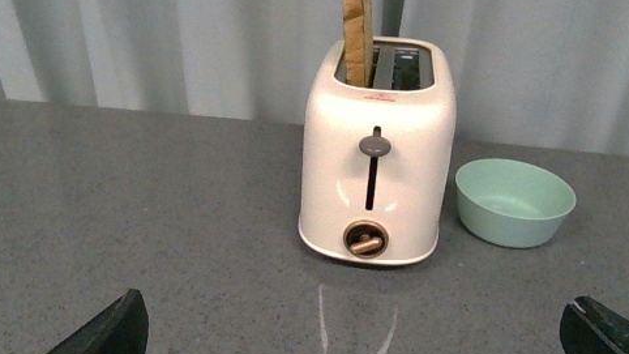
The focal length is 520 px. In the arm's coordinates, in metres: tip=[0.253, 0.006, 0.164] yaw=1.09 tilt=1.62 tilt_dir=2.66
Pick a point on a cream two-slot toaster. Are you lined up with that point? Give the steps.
Cream two-slot toaster: at (377, 141)
Where the gripper would land if it went straight down: below the picture
Error right in the picture ≈ 0.050 m
Error up in the picture ≈ 0.287 m
Picture right, in the arm's axes = (cos(yaw), sin(yaw)) = (cos(1.09), sin(1.09)) = (0.462, 0.887)
Picture up, in the arm's axes = (-sin(yaw), cos(yaw)) = (-0.887, 0.462)
Move = error right × picture right + error up × picture up = 0.050 × (0.462, 0.887) + 0.287 × (-0.887, 0.462) = (-0.231, 0.177) m
New position = tip + move = (0.253, 0.006) + (-0.231, 0.177) = (0.022, 0.183) m
Length of the move = √((-0.231)² + 0.177²) = 0.291 m
Lined up (within 0.02 m)? 0.291 ≥ 0.02, so no
